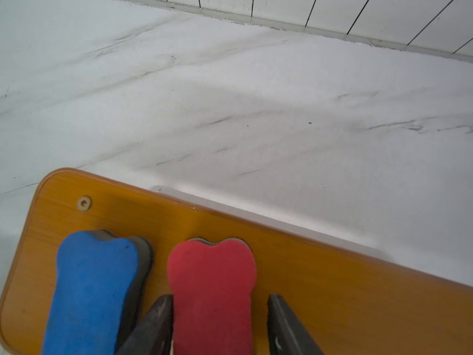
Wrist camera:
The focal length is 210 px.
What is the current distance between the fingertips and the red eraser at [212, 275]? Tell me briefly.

The red eraser at [212, 275] sits 2.3 centimetres from the gripper's fingertips.

